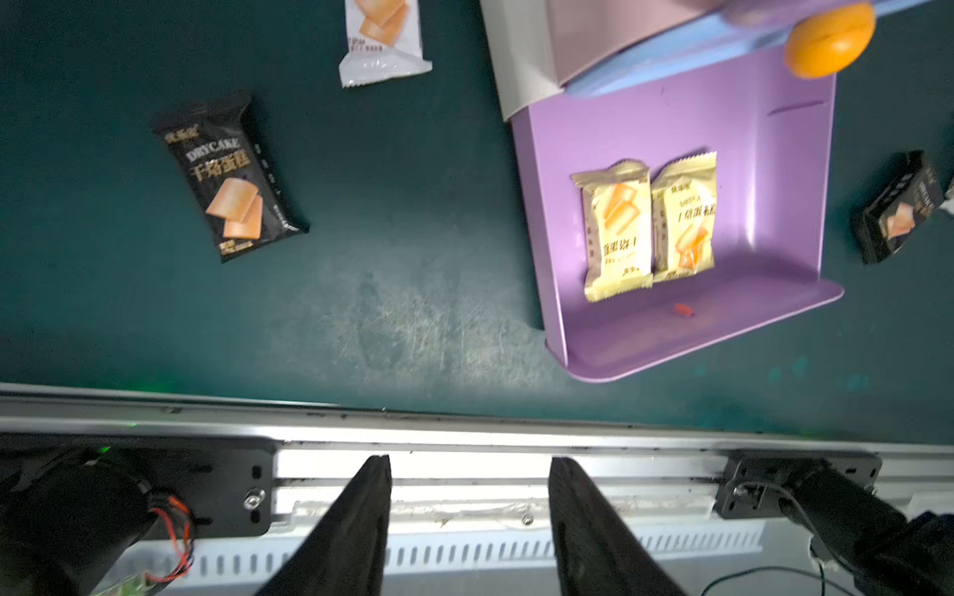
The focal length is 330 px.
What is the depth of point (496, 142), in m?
0.221
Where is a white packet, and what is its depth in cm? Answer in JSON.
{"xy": [385, 54], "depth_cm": 19.7}
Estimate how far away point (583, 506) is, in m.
0.075
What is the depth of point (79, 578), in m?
0.172
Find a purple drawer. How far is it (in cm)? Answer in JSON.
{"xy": [737, 108], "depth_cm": 24.2}
